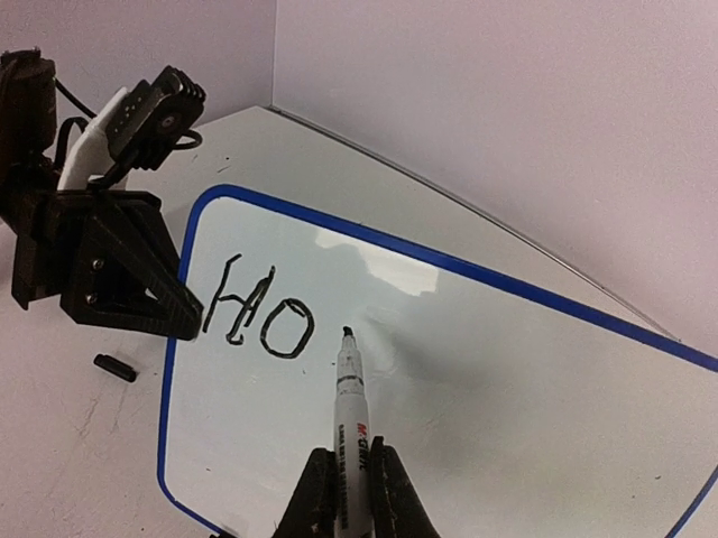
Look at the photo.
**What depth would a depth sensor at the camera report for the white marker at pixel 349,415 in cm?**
10.4

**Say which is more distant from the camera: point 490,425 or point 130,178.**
point 130,178

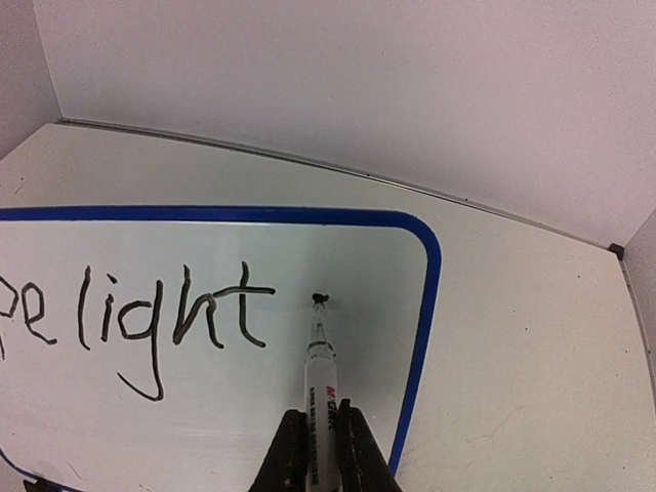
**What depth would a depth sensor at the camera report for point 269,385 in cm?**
15.7

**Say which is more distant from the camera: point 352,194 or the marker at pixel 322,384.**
point 352,194

